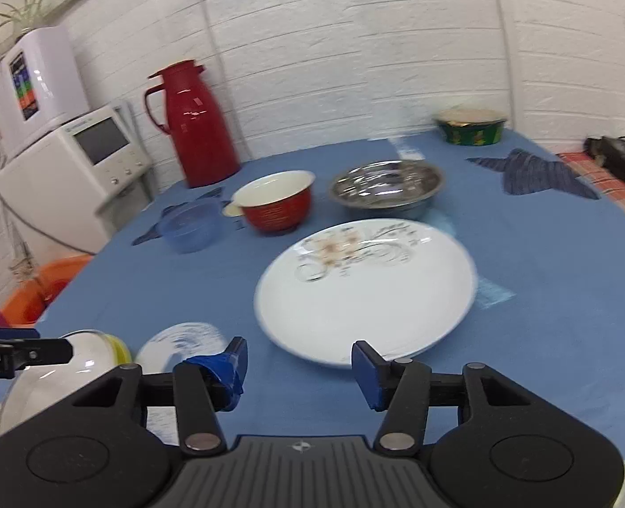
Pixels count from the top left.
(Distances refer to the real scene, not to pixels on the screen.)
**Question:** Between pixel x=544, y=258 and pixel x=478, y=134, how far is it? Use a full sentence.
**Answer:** From pixel x=478, y=134 to pixel x=544, y=258 it is 36.7 centimeters.

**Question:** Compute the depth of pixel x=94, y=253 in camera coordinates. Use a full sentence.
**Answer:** The distance from the camera to pixel x=94, y=253 comes out to 71.7 centimeters.

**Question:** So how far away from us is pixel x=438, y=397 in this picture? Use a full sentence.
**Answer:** The distance between the lens and pixel x=438, y=397 is 8.3 centimeters.

